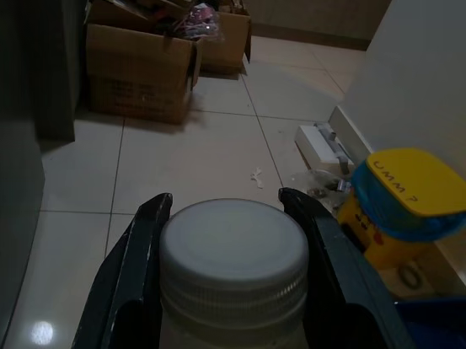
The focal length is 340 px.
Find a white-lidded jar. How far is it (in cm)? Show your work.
Location: (234, 255)
Endpoints: (161, 271), (306, 274)
Size in pixels = sqrt((306 - 161)^2 + (274 - 271)^2) = 145 px
Physical size ≈ 3.1 cm
Distance from the camera = focal length * physical size / size in pixels = 340 * 3.1 / 145 = 7.3 cm
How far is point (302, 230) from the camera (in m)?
0.085
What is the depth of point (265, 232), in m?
0.079
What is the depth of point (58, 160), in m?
1.046
